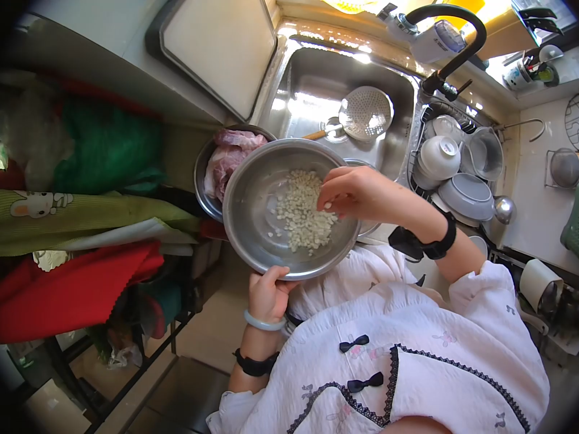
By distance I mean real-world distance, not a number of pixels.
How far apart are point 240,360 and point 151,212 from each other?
0.342 metres

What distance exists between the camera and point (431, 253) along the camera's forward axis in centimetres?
25.9

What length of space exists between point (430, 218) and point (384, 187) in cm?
7.3

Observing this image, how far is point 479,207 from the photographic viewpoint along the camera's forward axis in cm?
40.5

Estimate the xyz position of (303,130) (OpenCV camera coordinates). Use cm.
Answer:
(4.6, -28.5, 69.6)

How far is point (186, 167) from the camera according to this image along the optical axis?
538 mm

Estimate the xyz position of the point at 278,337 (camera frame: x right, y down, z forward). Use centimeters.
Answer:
(-2.0, 20.0, 32.9)

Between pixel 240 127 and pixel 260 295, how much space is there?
35.1cm

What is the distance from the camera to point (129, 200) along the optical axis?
350mm

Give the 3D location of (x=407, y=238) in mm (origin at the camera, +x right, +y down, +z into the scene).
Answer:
(171, 31, 290)

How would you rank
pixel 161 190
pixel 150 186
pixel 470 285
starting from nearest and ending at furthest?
pixel 470 285 < pixel 150 186 < pixel 161 190

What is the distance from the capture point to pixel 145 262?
42.0 centimetres

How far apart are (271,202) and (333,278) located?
181mm

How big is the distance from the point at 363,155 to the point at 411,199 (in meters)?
0.508

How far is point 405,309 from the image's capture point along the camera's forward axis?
27.5 cm

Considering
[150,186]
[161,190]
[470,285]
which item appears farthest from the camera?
[161,190]

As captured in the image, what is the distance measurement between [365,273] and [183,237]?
476mm

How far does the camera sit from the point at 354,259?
41.6cm

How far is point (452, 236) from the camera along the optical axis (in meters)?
0.239

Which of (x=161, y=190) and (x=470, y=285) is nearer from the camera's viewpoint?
(x=470, y=285)

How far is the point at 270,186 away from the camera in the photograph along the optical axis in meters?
0.412

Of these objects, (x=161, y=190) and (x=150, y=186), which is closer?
(x=150, y=186)
